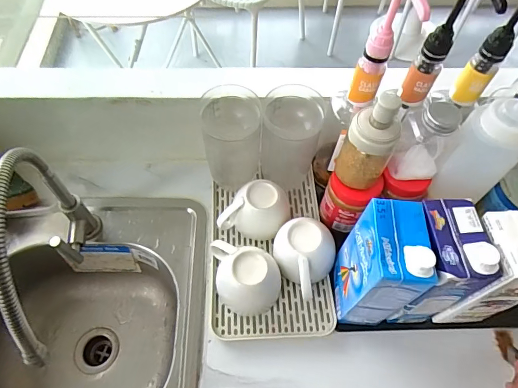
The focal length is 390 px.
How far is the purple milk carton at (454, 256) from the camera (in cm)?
49.1
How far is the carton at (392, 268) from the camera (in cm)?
49.4
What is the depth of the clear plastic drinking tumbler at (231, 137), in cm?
61.4
